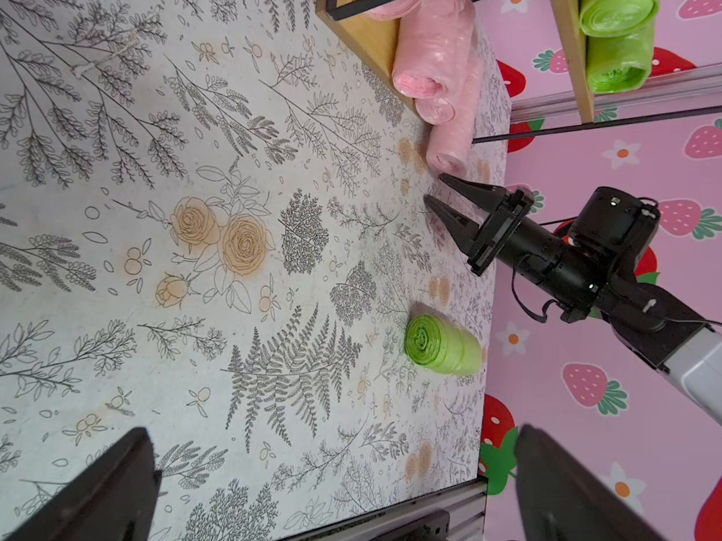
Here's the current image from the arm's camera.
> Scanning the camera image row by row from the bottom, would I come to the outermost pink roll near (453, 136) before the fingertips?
No
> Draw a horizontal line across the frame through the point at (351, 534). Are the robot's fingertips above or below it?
Above
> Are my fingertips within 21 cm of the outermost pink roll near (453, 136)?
No
